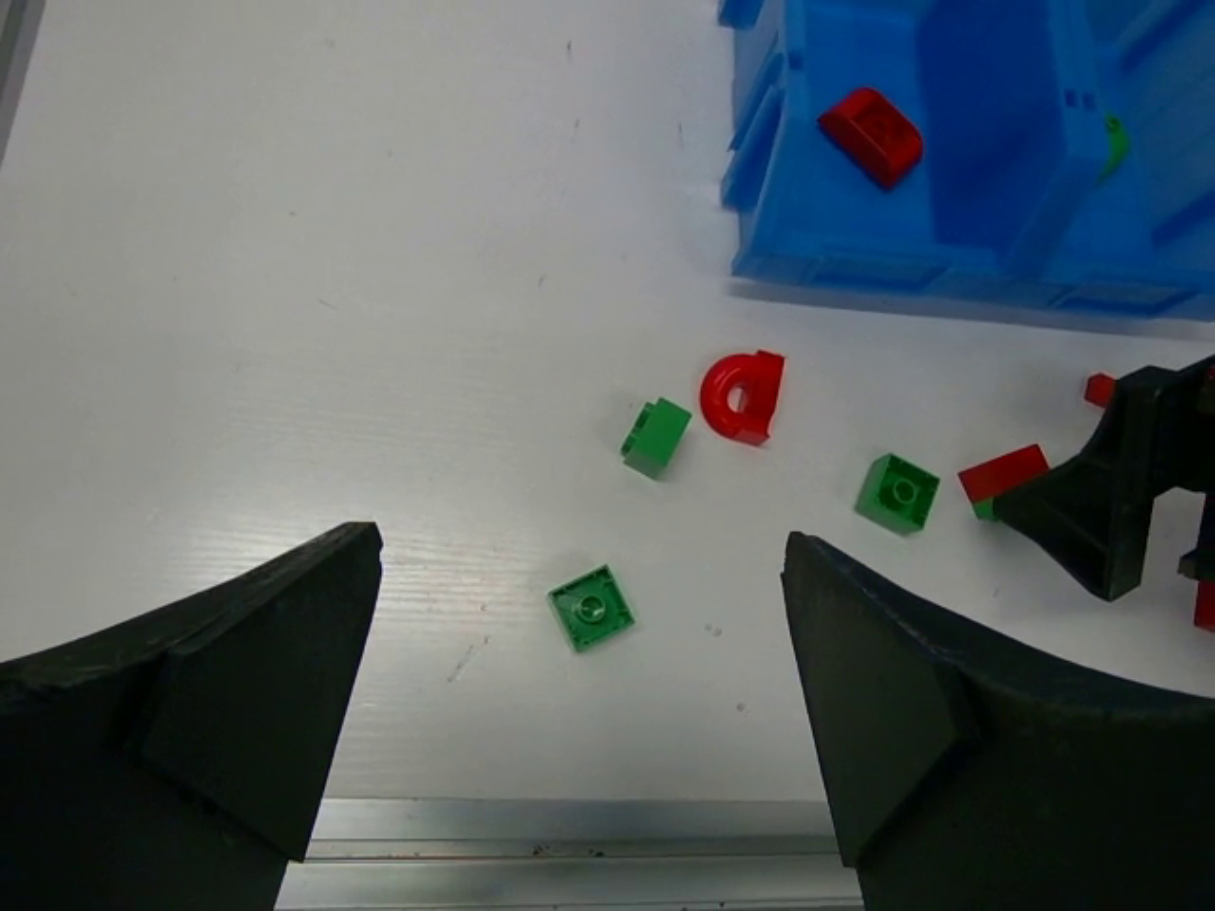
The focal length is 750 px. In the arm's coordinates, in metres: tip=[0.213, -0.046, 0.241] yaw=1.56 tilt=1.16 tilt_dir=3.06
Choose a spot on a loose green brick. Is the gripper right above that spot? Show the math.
Loose green brick: pixel (593, 608)
Where the gripper would land: (523, 621)
Gap right in the image ~ 0.033 m
Gap up in the image ~ 0.006 m
Image right, in the arm's axes = (cos(yaw), sin(yaw)) = (cos(1.56), sin(1.56)) = (0.011, 1.000)
Image up, in the arm's axes = (-sin(yaw), cos(yaw)) = (-1.000, 0.011)
Move = gap right * image right + gap up * image up = 0.033 * (0.011, 1.000) + 0.006 * (-1.000, 0.011) = (-0.006, 0.033) m
New position = tip + move = (0.213, -0.046) + (-0.006, 0.033) = (0.207, -0.013) m
Length of the move = sqrt((-0.006)**2 + 0.033**2) = 0.034 m
Lined up (within 0.02 m)? 0.034 >= 0.02, so no
